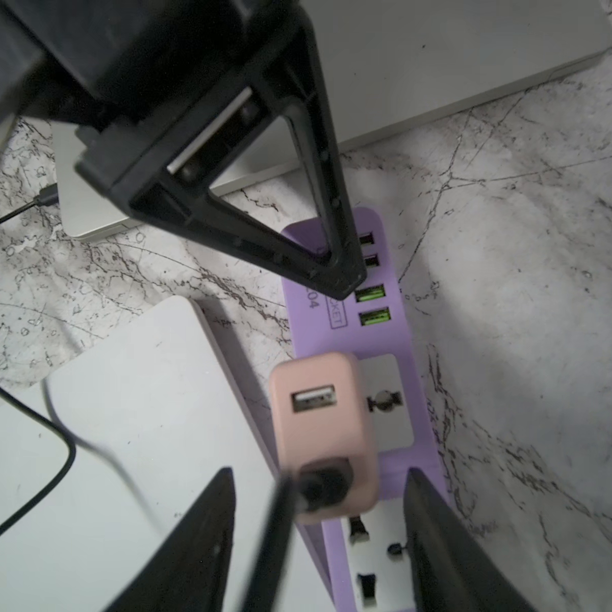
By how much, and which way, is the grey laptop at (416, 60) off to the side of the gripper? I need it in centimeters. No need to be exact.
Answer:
Looks like 5 cm right.
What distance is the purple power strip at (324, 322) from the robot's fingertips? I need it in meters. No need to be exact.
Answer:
0.07 m, roughly.
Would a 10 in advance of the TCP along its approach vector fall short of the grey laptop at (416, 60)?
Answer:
Nope.
